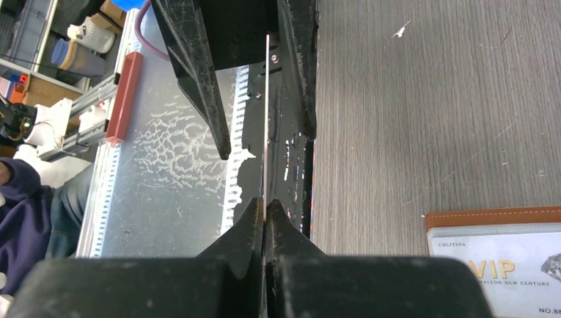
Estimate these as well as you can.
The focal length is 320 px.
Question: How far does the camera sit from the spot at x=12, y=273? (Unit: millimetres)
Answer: 833 millimetres

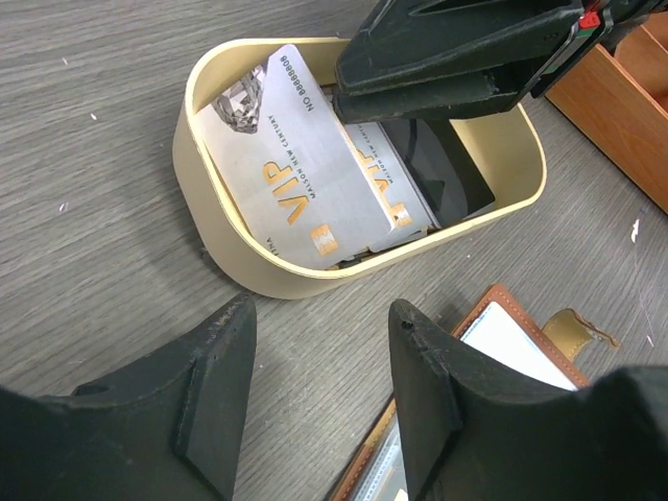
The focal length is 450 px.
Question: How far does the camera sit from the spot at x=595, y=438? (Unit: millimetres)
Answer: 40 millimetres

